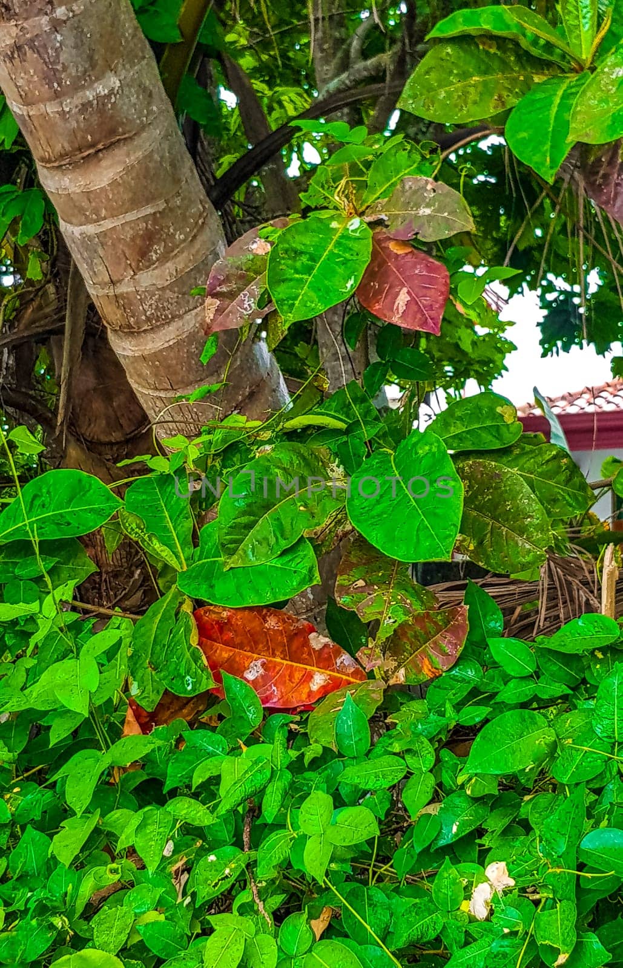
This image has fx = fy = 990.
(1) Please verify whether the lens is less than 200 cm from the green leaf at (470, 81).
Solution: Yes.
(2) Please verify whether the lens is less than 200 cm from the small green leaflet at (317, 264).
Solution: Yes.
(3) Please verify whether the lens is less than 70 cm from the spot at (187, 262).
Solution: No.
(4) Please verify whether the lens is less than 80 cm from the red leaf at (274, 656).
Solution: No.
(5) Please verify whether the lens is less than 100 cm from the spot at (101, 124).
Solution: No.
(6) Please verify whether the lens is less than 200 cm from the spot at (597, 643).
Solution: Yes.
